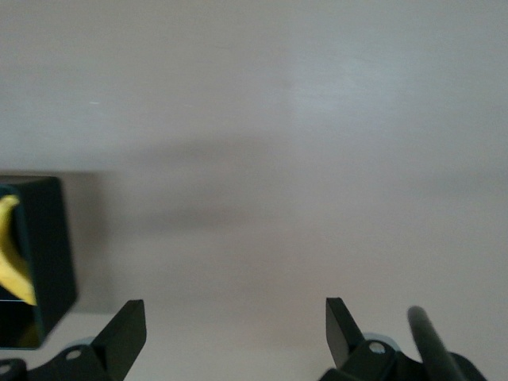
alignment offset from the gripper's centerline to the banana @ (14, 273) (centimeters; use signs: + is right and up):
(-32.3, -8.4)
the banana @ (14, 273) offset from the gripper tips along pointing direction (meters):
0.256
